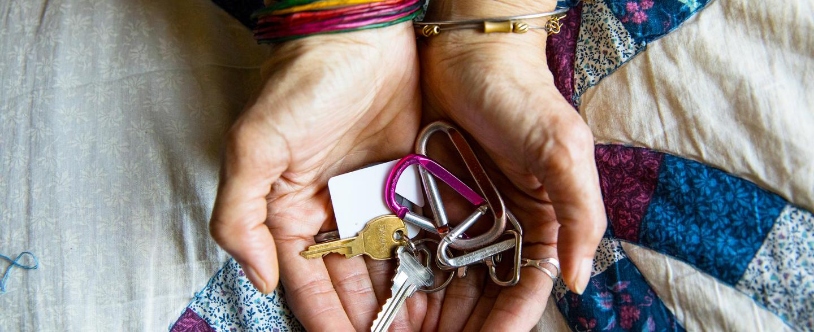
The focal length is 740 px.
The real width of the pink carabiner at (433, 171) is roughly 29 millimeters.
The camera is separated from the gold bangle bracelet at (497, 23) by 314 millimeters.
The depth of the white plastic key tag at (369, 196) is 327 millimeters.
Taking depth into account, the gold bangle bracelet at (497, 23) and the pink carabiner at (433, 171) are 69 millimeters apart.
